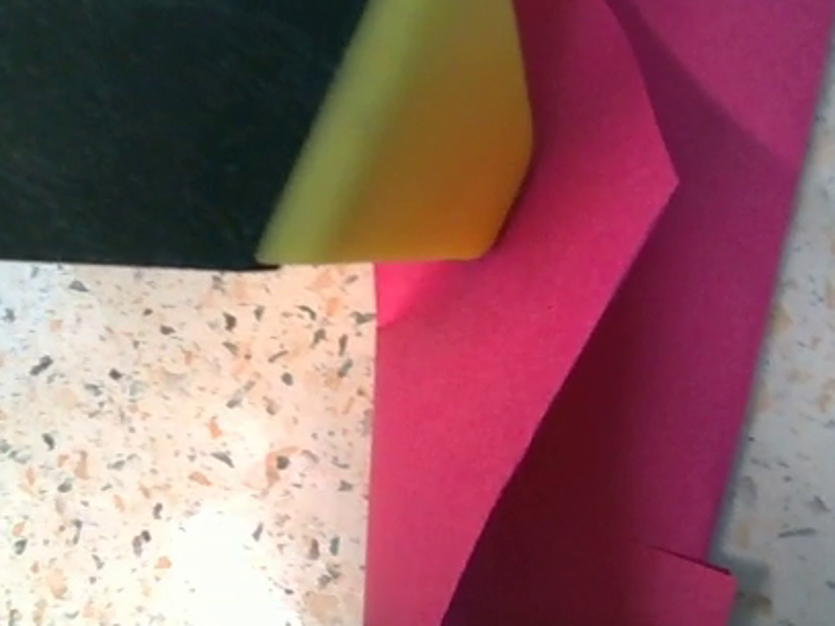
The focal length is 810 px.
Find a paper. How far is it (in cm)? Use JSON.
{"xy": [676, 13], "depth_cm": 9.9}
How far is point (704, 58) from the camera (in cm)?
9.7
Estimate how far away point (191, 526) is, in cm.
11.7
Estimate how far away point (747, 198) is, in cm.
9.5
